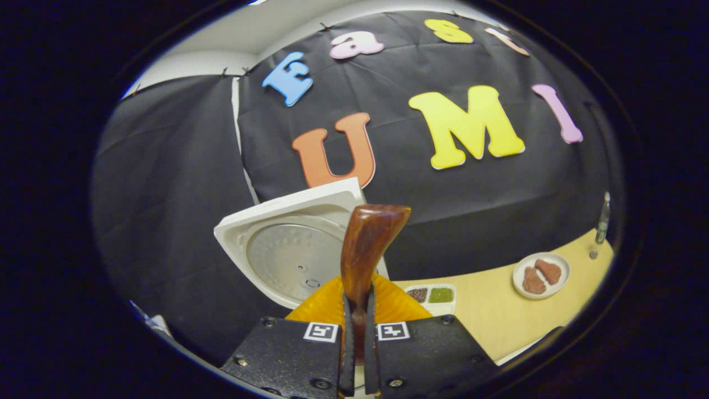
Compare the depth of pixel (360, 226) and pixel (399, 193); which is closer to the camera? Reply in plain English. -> I'd say pixel (360, 226).
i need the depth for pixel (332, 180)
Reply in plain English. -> 60.7 cm from the camera.
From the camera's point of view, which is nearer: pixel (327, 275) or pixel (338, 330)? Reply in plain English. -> Pixel (338, 330) is closest.
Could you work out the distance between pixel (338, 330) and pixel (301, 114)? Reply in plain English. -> Straight line: 71.7 cm.
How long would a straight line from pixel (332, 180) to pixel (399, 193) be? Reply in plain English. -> 23.0 cm or so.
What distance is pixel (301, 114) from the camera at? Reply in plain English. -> It's about 59.5 cm away.
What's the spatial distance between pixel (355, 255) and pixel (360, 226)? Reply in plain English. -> Estimated: 1.9 cm.
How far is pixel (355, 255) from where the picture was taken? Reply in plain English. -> It's roughly 8.7 cm from the lens.
